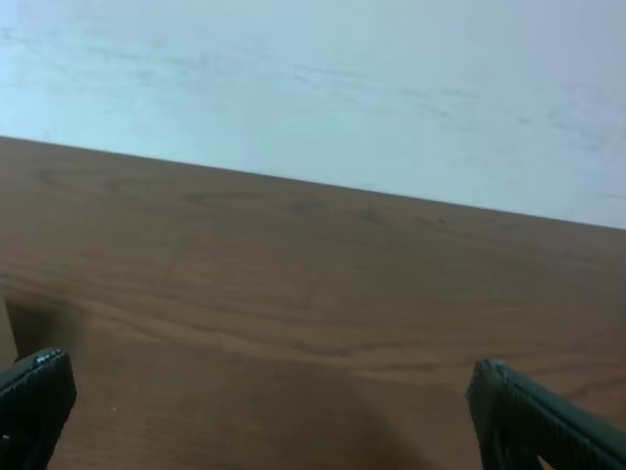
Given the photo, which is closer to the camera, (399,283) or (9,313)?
(9,313)

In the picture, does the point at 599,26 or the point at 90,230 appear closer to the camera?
the point at 90,230

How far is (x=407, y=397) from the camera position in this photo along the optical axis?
1.036 ft

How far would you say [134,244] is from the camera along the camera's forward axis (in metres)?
0.412

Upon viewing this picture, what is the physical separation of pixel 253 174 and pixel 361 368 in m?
0.356

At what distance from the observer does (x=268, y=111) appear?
0.565 meters

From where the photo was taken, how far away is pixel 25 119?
0.566 meters

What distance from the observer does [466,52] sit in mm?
533

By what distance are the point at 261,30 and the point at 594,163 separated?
18.63 inches

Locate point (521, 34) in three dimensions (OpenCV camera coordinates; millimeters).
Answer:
(243, -236, 523)

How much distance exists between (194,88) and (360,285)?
34.2cm

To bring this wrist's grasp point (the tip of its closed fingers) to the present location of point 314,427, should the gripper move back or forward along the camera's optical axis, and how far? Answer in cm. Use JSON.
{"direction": "forward", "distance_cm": 18.4}

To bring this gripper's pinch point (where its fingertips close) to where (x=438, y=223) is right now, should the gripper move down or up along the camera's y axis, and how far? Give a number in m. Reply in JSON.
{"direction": "up", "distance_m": 0.049}

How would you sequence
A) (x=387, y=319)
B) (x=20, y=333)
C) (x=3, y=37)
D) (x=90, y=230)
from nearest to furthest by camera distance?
(x=20, y=333), (x=387, y=319), (x=90, y=230), (x=3, y=37)

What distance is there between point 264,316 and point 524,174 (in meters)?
0.443

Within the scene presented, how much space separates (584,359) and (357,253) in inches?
8.66

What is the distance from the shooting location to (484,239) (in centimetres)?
55.3

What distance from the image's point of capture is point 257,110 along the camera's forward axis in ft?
1.852

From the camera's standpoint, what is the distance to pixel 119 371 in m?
0.283

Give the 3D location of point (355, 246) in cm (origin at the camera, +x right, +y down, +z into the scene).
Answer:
(4.6, 1.2, 48.5)

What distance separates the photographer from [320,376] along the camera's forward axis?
1.036 feet

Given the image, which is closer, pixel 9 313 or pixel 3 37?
pixel 9 313

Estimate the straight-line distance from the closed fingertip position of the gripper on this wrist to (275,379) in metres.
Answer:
0.223

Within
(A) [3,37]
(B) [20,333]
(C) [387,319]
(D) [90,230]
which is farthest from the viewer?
(A) [3,37]

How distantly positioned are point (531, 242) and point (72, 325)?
532mm

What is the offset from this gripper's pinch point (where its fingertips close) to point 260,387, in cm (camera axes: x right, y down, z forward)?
(-2.7, 7.3, 20.3)

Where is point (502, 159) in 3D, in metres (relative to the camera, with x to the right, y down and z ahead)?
(0.255, -0.102, 0.602)
